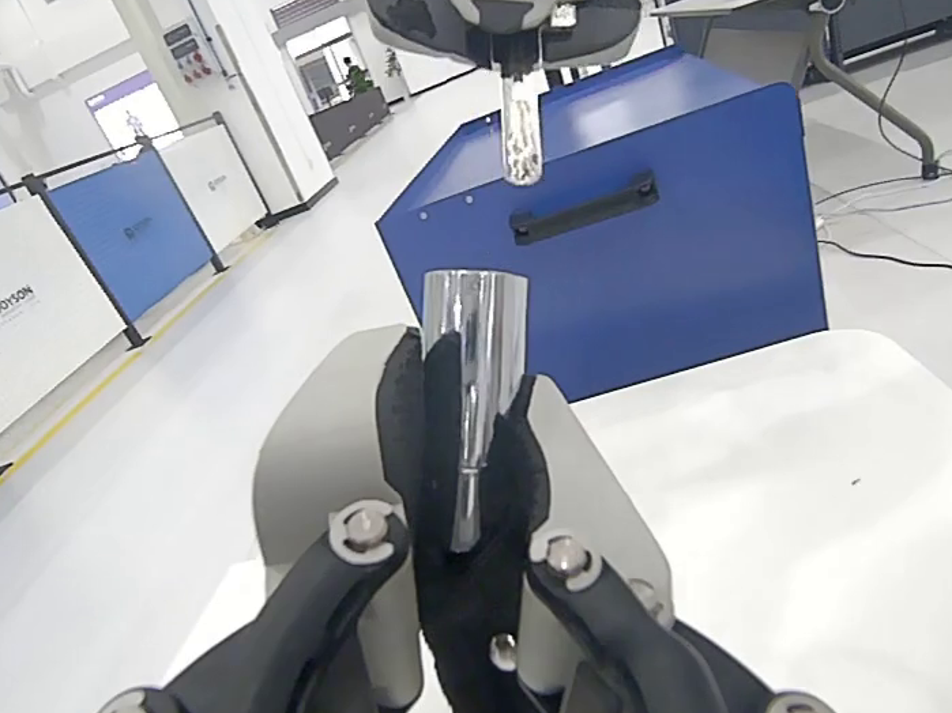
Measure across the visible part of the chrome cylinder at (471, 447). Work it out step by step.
Real size ≈ 4.9 cm
Opposite edges: (469, 550), (475, 270)
Size in the image = sqrt((475 - 469)^2 + (550 - 270)^2) = 280 px
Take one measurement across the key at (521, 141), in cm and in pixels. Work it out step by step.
Real size ≈ 2.2 cm
Opposite edges: (519, 77), (523, 186)
Size in the image = sqrt((523 - 519)^2 + (186 - 77)^2) = 109 px
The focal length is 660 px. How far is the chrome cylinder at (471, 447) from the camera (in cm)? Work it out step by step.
Distance = focal length * real size / size in the image = 660 * 4.9 / 280 = 11.6 cm
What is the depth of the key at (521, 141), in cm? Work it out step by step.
Distance = focal length * real size / size in the image = 660 * 2.2 / 109 = 13.3 cm
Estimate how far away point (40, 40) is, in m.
5.405
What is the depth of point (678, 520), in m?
0.462
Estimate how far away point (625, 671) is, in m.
0.075
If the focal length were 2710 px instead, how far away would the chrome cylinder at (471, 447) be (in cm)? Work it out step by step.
Distance = focal length * real size / size in the image = 2710 * 4.9 / 280 = 47.4 cm
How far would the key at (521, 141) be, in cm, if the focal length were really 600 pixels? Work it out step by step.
Distance = focal length * real size / size in the image = 600 * 2.2 / 109 = 12.1 cm
